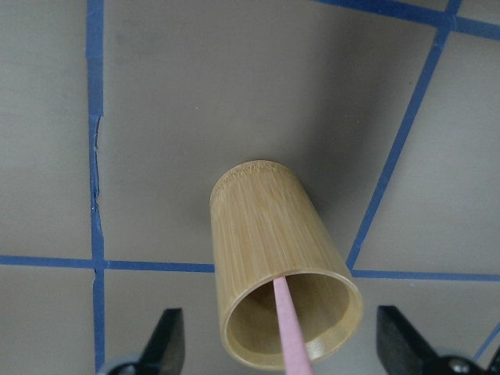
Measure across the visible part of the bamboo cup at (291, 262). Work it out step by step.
Actual size ≈ 7.6 cm
Edge pixels: (215, 270), (341, 258)
Size in the image = √((341 − 215)² + (270 − 258)²) = 127 px
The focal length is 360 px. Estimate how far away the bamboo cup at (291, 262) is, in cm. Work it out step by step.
Depth = focal length × actual size / size in the image = 360 × 7.6 / 127 = 21.5 cm
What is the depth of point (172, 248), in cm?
32.4
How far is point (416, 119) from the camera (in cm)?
29.3
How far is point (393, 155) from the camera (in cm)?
30.7
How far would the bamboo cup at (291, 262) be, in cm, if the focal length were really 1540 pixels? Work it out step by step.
Depth = focal length × actual size / size in the image = 1540 × 7.6 / 127 = 92.2 cm
